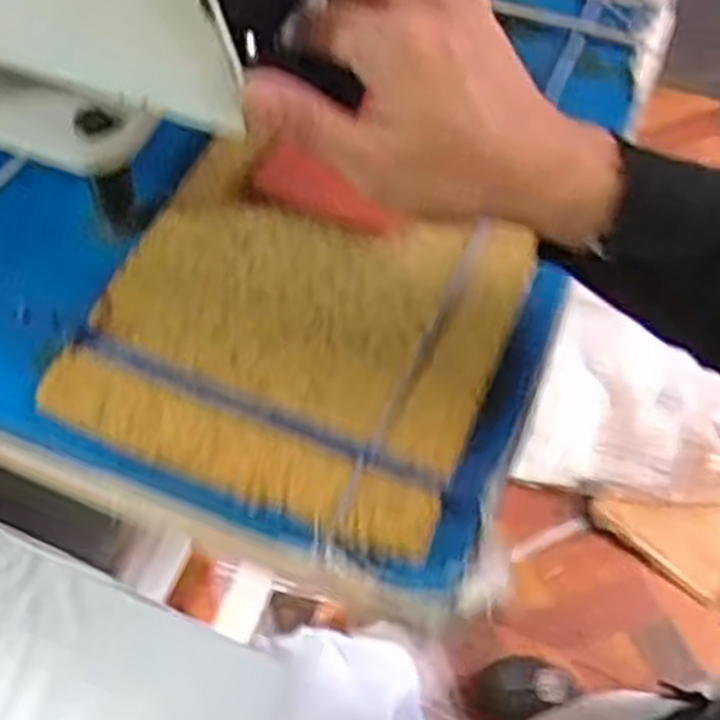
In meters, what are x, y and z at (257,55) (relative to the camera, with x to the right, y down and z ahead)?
(-0.041, -0.121, 0.373)

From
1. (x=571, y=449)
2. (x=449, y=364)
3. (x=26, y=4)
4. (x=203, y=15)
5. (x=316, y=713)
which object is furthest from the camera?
(x=571, y=449)

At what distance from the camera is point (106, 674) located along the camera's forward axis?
1.549ft

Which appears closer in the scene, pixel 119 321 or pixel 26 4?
pixel 26 4

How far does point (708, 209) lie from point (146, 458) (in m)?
0.249

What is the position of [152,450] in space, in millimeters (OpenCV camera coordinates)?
(-90, 39, 411)

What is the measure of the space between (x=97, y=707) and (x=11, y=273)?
0.217 metres

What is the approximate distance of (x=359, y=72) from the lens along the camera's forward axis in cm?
37.2

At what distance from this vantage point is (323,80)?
0.373 meters

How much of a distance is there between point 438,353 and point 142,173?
6.72 inches

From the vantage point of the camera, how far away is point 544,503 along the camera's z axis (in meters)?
1.531

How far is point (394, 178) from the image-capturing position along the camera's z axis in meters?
0.369

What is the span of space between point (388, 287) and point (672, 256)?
0.136 metres

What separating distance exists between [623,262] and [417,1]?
0.129m

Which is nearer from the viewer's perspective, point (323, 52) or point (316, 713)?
point (323, 52)

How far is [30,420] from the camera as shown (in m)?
0.427

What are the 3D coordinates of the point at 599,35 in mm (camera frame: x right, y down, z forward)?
(143, -194, 578)

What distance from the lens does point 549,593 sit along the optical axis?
1.463 metres

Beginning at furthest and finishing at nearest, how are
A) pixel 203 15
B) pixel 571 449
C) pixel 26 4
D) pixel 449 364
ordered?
pixel 571 449
pixel 449 364
pixel 26 4
pixel 203 15

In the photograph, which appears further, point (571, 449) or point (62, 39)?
point (571, 449)

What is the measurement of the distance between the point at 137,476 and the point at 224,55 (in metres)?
0.183

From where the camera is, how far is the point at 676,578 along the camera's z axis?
1.492 meters

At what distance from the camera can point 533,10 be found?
588 millimetres
